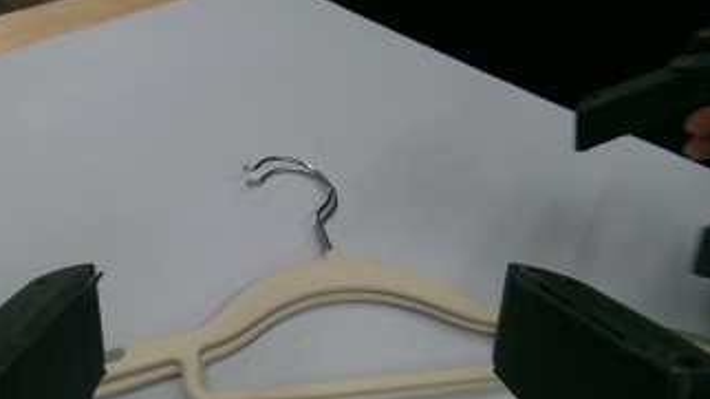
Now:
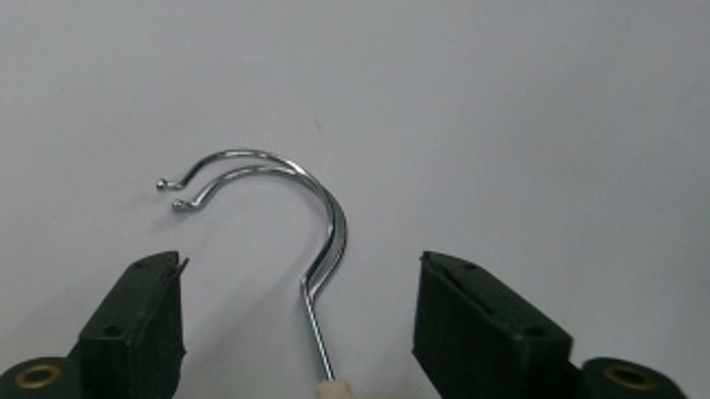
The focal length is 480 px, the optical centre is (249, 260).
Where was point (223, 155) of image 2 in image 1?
[274, 158]
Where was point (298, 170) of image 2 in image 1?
[311, 169]
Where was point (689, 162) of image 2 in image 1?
[524, 179]
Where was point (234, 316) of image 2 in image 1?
[282, 228]
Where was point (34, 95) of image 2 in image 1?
[168, 127]
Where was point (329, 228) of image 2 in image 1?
[329, 195]
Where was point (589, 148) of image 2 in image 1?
[471, 170]
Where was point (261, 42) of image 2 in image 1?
[289, 109]
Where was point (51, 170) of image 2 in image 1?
[183, 161]
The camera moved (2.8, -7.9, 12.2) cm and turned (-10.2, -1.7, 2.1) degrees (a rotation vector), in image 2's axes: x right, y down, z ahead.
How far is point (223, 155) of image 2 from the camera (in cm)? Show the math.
Match in image 1: (274, 158)
Lens distortion: small
Corrected for the turn = (274, 158) rotated by (10.2, 1.7, -2.1) degrees = (285, 63)
Shift in y = 63 - 155 = -92 px
Pixels from centre = 63 - 260 = -197 px
Depth = (focal length * move down - pixels from centre * move ahead) / shift = (480 * (-7.9) - (-197) * 12.2) / (-92) = (-3792 - (-2403.4)) / (-92) = -1388.6 / (-92) = 15.1 cm
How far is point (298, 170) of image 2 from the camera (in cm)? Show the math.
Match in image 1: (311, 169)
Lens distortion: small
Corrected for the turn = (311, 169) rotated by (10.2, 1.7, -2.1) degrees = (324, 73)
Shift in y = 73 - 170 = -97 px
Pixels from centre = 73 - 260 = -187 px
Depth = (focal length * move down - pixels from centre * move ahead) / shift = (480 * (-7.9) - (-187) * 12.2) / (-97) = (-3792 - (-2281.4)) / (-97) = -1510.6 / (-97) = 15.6 cm
